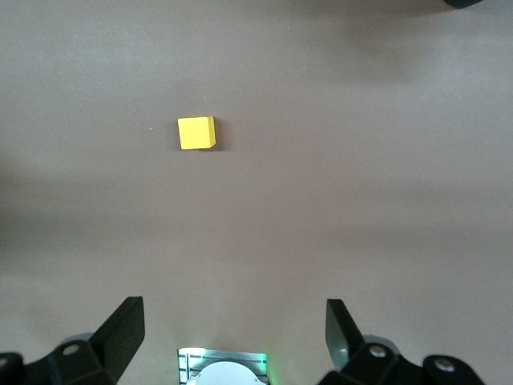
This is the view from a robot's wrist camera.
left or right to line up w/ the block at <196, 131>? Left for the block at <196, 131>.
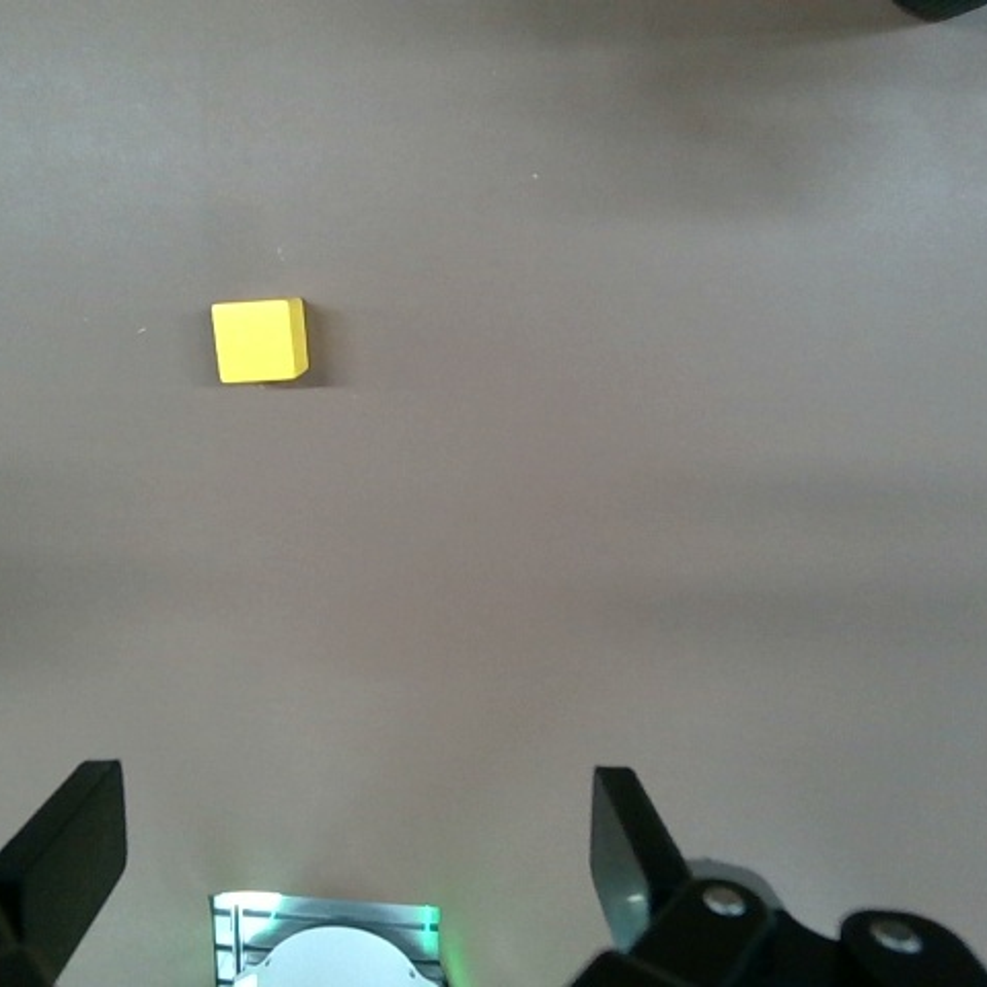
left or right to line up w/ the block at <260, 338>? Left for the block at <260, 338>.
